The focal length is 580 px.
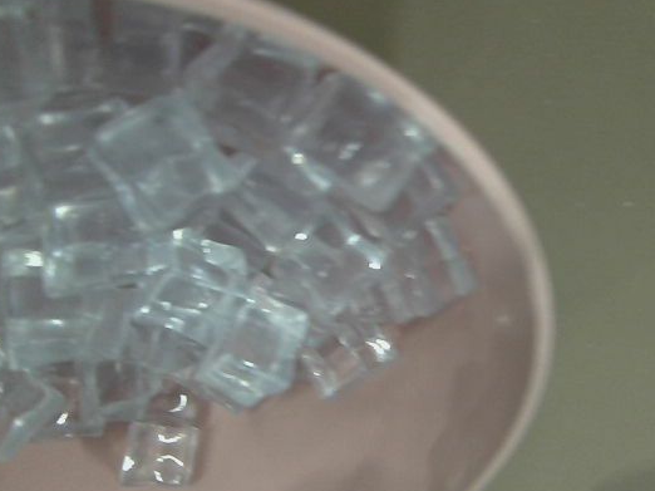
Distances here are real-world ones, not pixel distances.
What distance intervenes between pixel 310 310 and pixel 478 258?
0.184ft

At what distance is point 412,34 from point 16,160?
4.81 inches

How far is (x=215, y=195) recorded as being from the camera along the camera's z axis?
146 millimetres

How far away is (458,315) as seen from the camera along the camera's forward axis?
176 millimetres

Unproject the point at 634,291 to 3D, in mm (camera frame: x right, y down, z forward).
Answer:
(144, 22, 271)

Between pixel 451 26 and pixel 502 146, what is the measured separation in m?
0.051

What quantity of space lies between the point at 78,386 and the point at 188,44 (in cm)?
12.9

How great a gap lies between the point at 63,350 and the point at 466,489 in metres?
0.123

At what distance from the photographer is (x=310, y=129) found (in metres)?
0.135

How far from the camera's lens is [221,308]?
0.171 m

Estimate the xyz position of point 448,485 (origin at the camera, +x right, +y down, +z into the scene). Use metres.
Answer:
(0.036, 0.072, 0.175)

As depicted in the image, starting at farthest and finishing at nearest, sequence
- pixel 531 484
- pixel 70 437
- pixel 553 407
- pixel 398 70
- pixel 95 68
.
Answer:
pixel 531 484 → pixel 553 407 → pixel 70 437 → pixel 398 70 → pixel 95 68

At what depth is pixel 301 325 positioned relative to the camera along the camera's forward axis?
182mm

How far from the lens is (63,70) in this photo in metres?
0.123

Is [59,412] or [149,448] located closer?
[59,412]

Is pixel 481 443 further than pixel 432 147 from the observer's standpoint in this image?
Yes

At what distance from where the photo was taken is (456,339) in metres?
0.179

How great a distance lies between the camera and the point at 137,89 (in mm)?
129

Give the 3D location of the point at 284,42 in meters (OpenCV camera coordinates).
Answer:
(-0.009, -0.043, 0.122)

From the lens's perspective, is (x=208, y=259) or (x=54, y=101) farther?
(x=208, y=259)

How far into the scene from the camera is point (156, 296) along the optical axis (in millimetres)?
165

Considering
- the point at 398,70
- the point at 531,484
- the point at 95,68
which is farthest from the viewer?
the point at 531,484

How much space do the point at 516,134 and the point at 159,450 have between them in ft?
0.584
